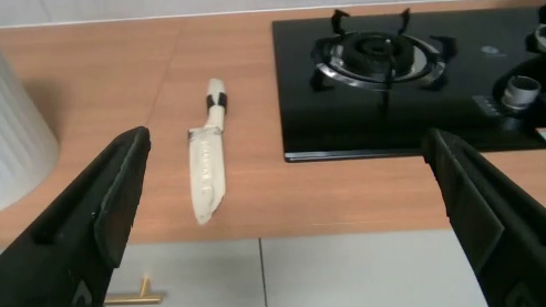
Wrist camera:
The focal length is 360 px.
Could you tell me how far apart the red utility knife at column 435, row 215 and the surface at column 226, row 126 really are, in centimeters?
no red utility knife in view
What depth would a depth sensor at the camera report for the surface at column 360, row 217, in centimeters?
38.3
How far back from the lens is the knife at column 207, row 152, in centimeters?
43.1
